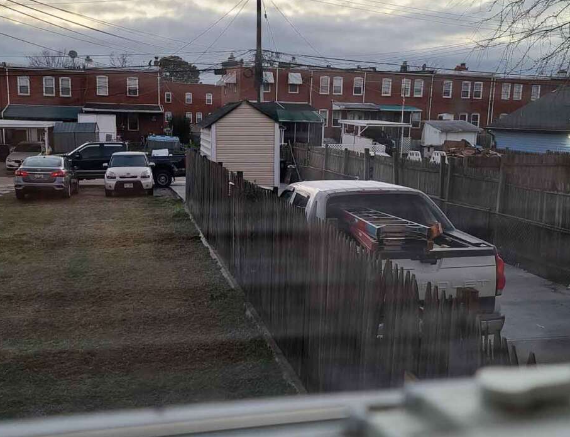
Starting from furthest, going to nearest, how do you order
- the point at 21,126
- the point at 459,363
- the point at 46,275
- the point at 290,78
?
the point at 290,78, the point at 21,126, the point at 46,275, the point at 459,363

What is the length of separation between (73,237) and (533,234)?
862cm

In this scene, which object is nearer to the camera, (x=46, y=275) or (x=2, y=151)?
(x=46, y=275)

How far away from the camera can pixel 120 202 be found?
19.3 m

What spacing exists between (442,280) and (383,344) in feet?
5.96

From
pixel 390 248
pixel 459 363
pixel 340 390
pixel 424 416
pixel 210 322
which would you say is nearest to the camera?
pixel 424 416

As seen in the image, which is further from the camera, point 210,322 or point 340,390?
point 210,322

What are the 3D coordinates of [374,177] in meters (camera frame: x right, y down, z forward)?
(2.46, -1.14, 17.62)

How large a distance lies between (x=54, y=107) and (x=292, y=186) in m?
38.3

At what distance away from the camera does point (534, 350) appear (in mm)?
6538

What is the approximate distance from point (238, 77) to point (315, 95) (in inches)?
246

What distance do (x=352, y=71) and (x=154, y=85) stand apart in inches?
566

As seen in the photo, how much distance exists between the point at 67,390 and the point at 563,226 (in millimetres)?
7613

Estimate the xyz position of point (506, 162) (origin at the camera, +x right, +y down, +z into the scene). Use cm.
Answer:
(389, -98, 1128)

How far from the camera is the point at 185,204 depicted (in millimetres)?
18221

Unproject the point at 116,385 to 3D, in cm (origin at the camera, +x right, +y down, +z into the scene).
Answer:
(-141, 140, 538)

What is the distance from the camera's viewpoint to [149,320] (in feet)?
23.9

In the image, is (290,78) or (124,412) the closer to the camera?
(124,412)

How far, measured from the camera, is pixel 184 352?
6.24 meters

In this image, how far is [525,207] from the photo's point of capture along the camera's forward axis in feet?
35.0

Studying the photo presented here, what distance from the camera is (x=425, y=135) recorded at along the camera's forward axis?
1669 inches

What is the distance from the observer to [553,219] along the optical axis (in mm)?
9994

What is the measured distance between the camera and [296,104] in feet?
131
